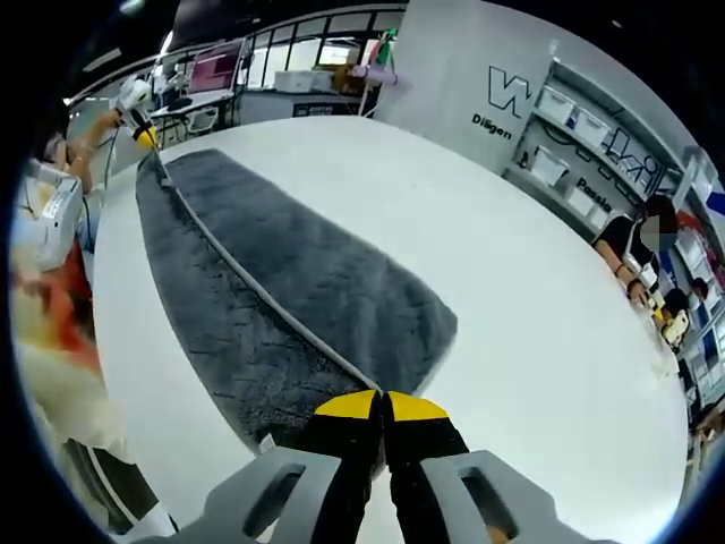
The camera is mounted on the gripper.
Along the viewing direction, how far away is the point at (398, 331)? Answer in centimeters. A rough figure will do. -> Around 23 cm.
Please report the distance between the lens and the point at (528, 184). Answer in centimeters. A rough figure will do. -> Around 187 cm.
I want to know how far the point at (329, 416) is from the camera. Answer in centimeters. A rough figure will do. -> Around 8 cm.
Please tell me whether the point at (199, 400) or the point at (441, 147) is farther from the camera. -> The point at (441, 147).
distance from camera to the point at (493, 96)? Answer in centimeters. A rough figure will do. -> Around 170 cm.
